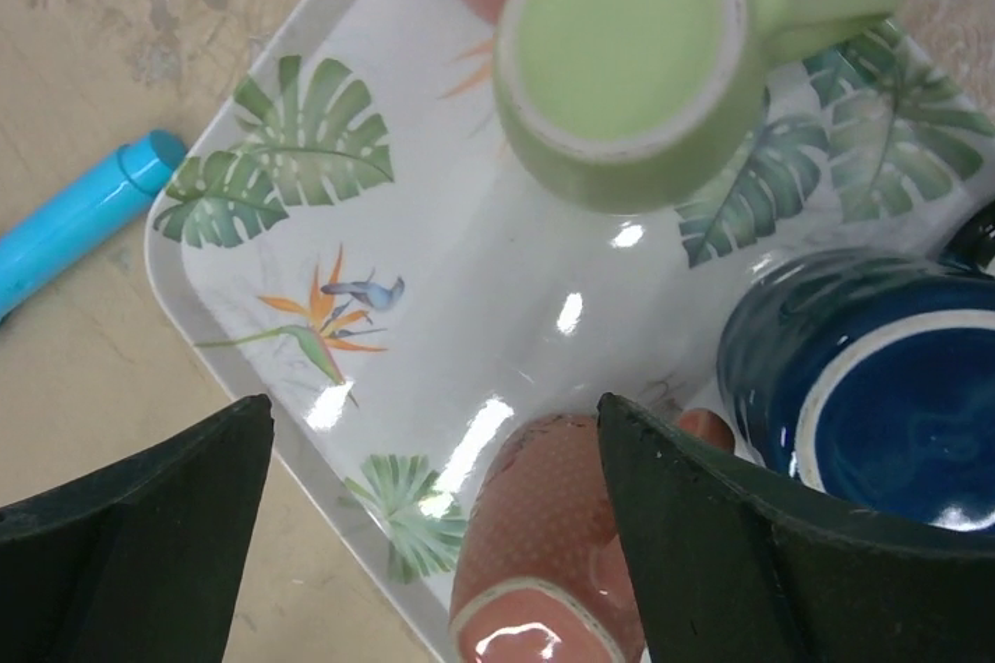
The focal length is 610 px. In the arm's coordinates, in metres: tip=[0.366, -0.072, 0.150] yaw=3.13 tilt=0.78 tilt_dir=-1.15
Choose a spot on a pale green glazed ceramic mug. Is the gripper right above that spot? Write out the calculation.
Pale green glazed ceramic mug: pixel (632, 70)
Going straight down, the gripper lands at: (543, 363)
Gap right in the picture ≈ 0.043 m
Gap up in the picture ≈ 0.089 m
Picture right, in the arm's axes = (cos(yaw), sin(yaw)) = (cos(3.13), sin(3.13)) = (-1.000, 0.012)
Picture up, in the arm's axes = (-sin(yaw), cos(yaw)) = (-0.012, -1.000)
Move = gap right × picture right + gap up × picture up = 0.043 × (-1.000, 0.012) + 0.089 × (-0.012, -1.000) = (-0.044, -0.088) m
New position = tip + move = (0.366, -0.072) + (-0.044, -0.088) = (0.322, -0.160) m
Distance to move = √((-0.044)² + (-0.088)²) = 0.098 m
Lined up (within 0.02 m)? 0.098 ≥ 0.02, so no
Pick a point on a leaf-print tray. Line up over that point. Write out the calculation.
Leaf-print tray: pixel (387, 286)
Going straight down, the gripper lands at: (543, 363)
Gap right in the picture ≈ -0.073 m
Gap up in the picture ≈ 0.033 m
Picture right, in the arm's axes = (cos(yaw), sin(yaw)) = (cos(3.13), sin(3.13)) = (-1.000, 0.012)
Picture up, in the arm's axes = (-sin(yaw), cos(yaw)) = (-0.012, -1.000)
Move = gap right × picture right + gap up × picture up = -0.073 × (-1.000, 0.012) + 0.033 × (-0.012, -1.000) = (0.073, -0.034) m
New position = tip + move = (0.366, -0.072) + (0.073, -0.034) = (0.439, -0.106) m
Distance to move = √(0.073² + (-0.034)²) = 0.081 m
Lined up to begin with (within 0.02 m)? 0.081 ≥ 0.02, so no
